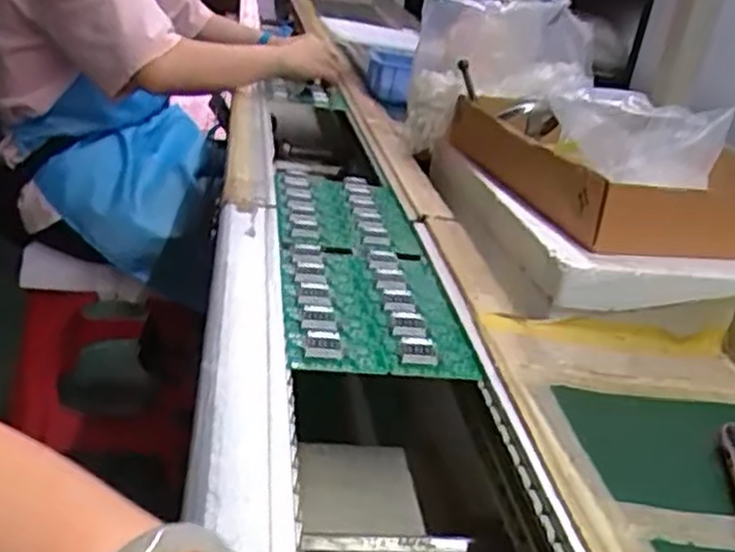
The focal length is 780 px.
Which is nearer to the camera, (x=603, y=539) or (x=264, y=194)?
(x=603, y=539)

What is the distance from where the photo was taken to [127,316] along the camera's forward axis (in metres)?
1.58

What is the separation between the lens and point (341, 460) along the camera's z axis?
1.898 feet

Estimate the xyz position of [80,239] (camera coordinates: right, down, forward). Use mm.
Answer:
(-477, -60, 1290)

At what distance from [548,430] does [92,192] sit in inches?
40.81

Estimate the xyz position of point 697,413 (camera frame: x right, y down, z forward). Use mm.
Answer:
(210, 87, 492)

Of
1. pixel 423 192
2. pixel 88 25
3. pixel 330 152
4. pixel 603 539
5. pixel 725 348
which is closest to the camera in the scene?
pixel 603 539

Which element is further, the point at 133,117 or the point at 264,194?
the point at 133,117

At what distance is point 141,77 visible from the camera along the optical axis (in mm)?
1127

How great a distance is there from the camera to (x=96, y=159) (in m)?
1.30

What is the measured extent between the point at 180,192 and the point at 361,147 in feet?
1.19

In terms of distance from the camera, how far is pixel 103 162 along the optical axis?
1298mm

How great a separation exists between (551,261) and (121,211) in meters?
0.85

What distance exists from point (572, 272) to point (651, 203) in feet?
0.31

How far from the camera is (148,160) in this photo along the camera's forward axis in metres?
1.34

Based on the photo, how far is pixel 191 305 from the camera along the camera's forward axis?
136.5 cm

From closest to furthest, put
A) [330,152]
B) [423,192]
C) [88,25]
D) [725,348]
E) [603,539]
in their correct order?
[603,539] < [725,348] < [423,192] < [88,25] < [330,152]

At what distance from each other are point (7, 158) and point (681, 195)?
3.706 feet

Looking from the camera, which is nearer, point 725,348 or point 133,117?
point 725,348

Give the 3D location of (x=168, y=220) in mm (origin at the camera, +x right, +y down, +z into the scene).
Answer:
(-338, -95, 1318)

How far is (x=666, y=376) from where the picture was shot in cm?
51.9

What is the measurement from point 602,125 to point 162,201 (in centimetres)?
83.4

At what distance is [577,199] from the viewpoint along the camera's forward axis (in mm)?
635
